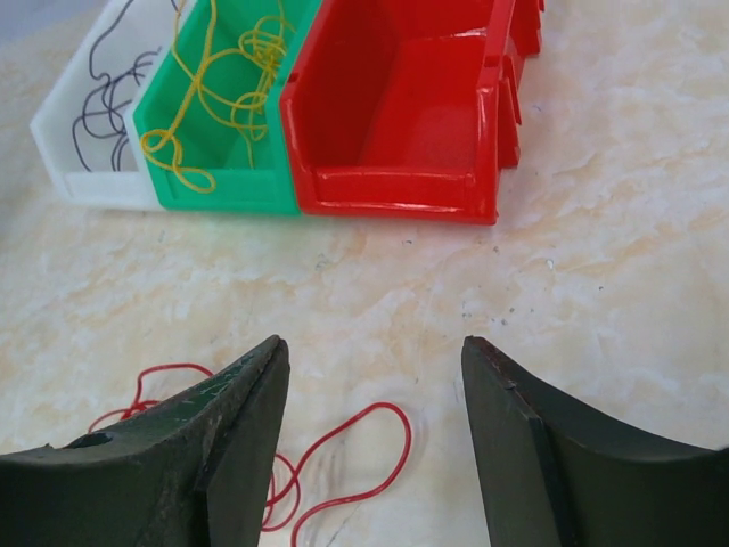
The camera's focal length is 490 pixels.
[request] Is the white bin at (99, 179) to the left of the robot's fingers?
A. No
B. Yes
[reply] B
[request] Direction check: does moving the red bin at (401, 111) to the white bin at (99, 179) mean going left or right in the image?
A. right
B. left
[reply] B
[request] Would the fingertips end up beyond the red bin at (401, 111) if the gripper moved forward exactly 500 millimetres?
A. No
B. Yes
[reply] B
